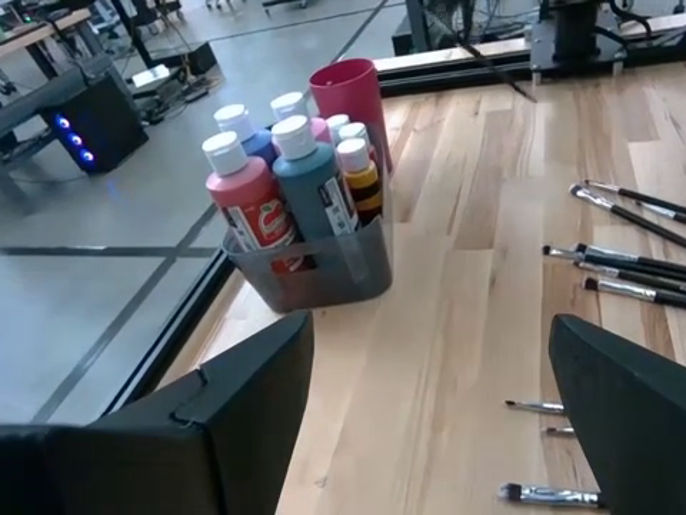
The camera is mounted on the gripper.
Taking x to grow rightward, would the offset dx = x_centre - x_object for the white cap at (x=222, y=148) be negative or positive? positive
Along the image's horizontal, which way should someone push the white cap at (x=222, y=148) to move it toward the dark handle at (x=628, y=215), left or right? right
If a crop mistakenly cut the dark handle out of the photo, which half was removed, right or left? right
